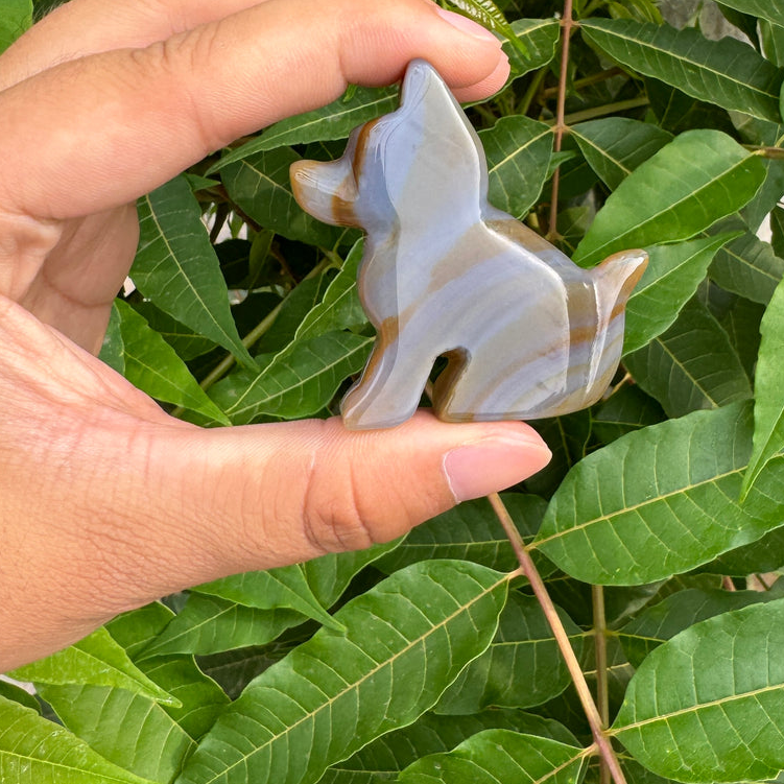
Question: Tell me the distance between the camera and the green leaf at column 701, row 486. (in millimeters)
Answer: It's 281 mm away.

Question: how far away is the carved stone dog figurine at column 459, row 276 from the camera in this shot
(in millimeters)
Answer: The carved stone dog figurine at column 459, row 276 sits about 253 mm away.

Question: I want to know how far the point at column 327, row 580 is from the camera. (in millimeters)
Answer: About 293 mm.

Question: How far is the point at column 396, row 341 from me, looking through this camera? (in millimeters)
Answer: Its depth is about 254 mm.

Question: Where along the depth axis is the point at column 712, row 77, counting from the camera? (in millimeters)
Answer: Its depth is about 309 mm.

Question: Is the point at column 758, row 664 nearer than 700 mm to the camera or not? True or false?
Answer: True

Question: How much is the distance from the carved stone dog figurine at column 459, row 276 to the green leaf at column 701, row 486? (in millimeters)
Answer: Close to 61 mm.

